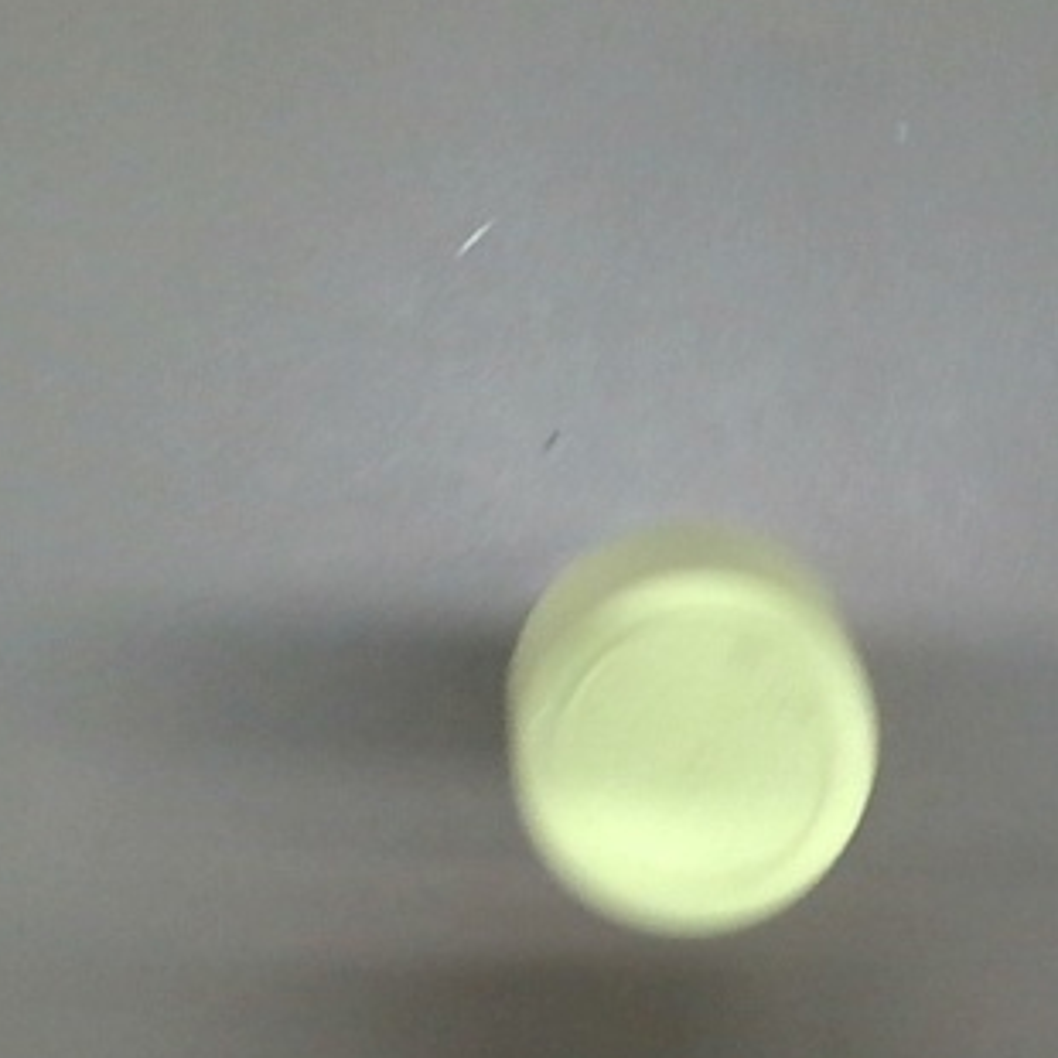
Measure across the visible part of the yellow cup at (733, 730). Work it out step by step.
Physical span ≈ 5.7 cm
Edge pixels: (510, 730), (875, 730)
Span in the image = 875 − 510 = 365 px
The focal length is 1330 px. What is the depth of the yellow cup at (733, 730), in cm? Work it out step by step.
Depth = focal length × physical span / span in the image = 1330 × 5.7 / 365 = 20.8 cm
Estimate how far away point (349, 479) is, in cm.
27.9
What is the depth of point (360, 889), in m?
0.290
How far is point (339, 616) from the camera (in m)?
0.282
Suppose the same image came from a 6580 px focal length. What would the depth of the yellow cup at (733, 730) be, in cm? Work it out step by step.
Depth = focal length × physical span / span in the image = 6580 × 5.7 / 365 = 102.8 cm
